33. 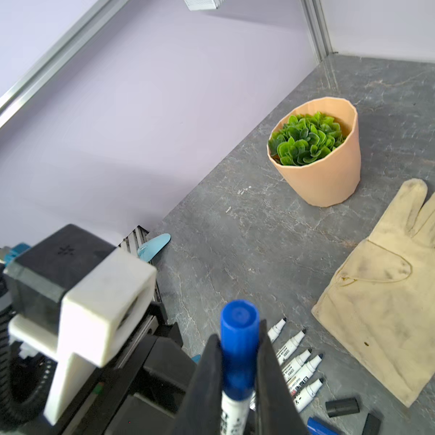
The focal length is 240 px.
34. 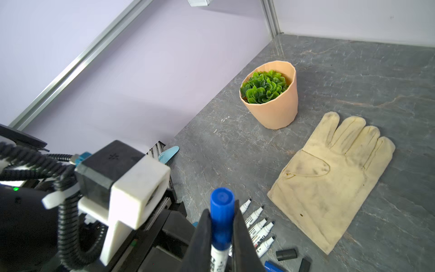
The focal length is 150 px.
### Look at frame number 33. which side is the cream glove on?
right

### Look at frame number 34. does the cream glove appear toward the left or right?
right

